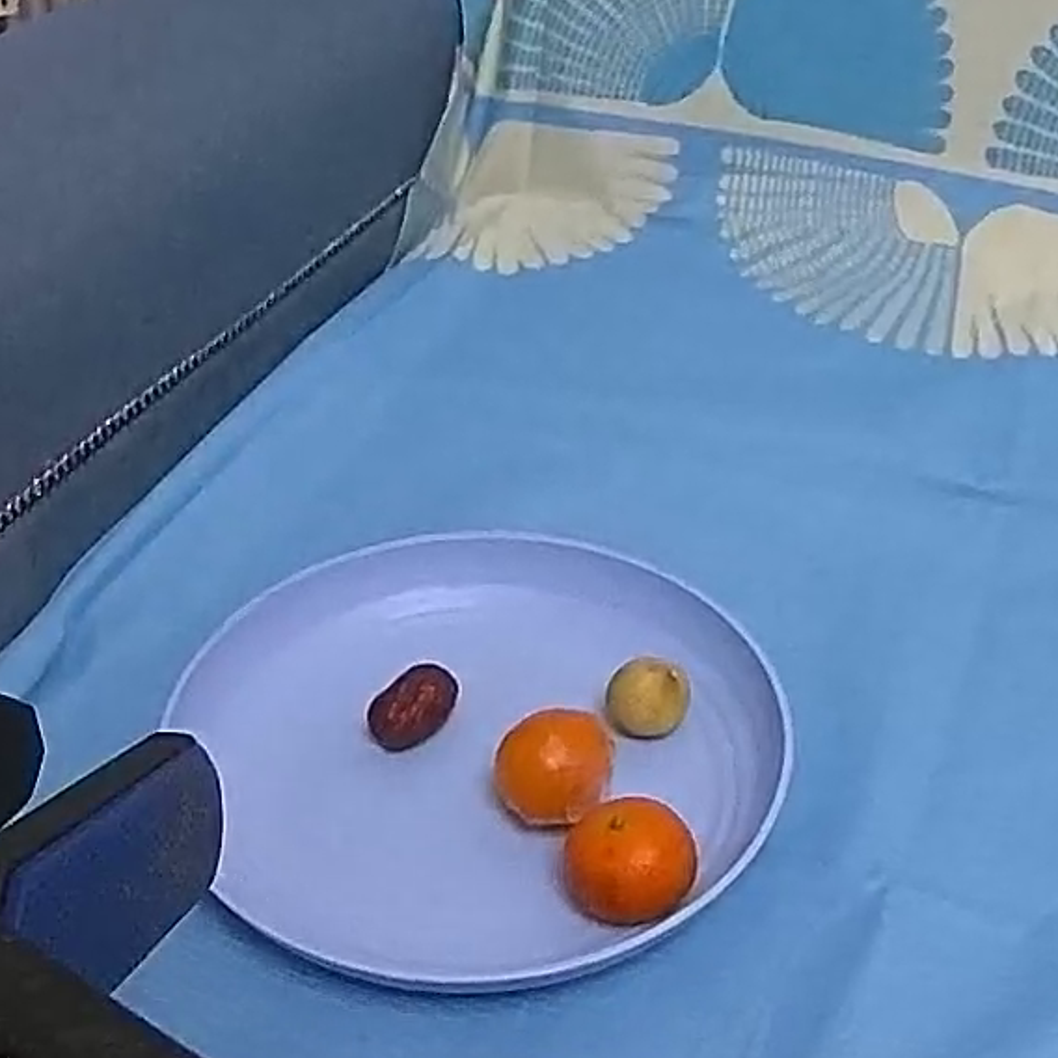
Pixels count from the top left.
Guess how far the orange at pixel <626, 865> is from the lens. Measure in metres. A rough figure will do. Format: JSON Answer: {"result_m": 0.38}
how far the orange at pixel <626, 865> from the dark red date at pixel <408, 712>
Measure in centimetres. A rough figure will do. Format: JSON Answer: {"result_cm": 10}
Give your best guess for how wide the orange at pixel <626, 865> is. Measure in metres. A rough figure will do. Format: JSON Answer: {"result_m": 0.04}
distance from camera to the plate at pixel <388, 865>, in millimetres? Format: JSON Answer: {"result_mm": 404}
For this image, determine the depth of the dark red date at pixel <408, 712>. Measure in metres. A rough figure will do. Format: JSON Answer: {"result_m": 0.44}
